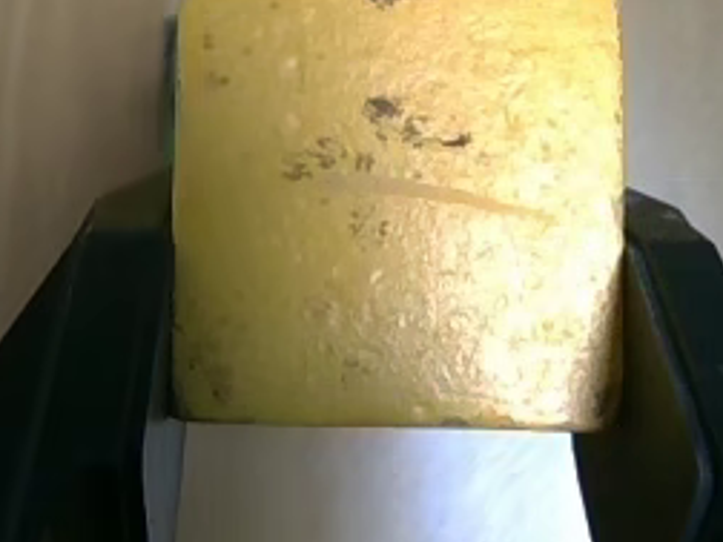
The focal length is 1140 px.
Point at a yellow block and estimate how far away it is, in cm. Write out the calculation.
Pixel: (400, 159)
Edges: (173, 192), (621, 201)
Span in pixels = √((621 - 173)² + (201 - 192)²) = 448 px
Physical span ≈ 3.9 cm
Distance from the camera = focal length × physical span / span in pixels = 1140 × 3.9 / 448 = 9.9 cm
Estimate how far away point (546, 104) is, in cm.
9.9
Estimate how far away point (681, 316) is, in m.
0.092
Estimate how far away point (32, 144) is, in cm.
23.3
